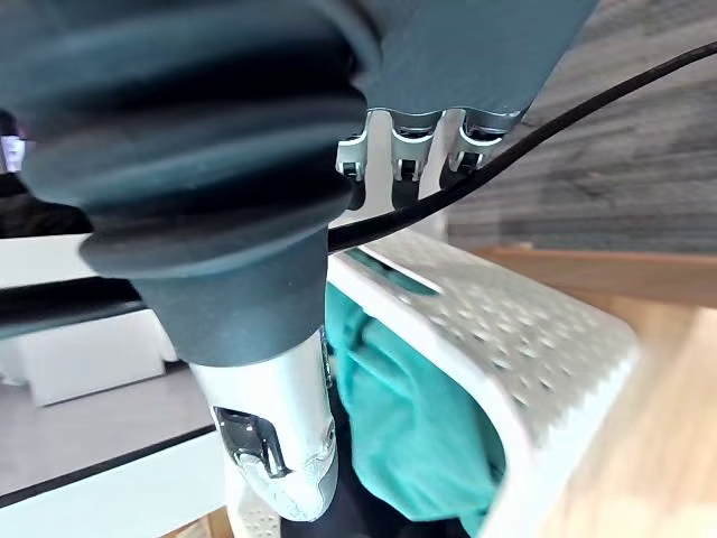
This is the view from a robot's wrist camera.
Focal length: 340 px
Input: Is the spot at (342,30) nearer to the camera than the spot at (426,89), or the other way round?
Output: the spot at (342,30)
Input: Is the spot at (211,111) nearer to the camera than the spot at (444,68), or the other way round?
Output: the spot at (211,111)
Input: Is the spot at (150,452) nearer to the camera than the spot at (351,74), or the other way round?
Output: the spot at (351,74)
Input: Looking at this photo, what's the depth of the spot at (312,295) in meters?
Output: 0.058 m
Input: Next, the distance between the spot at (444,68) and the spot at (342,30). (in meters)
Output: 0.026 m
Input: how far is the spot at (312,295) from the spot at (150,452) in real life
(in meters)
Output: 0.349 m
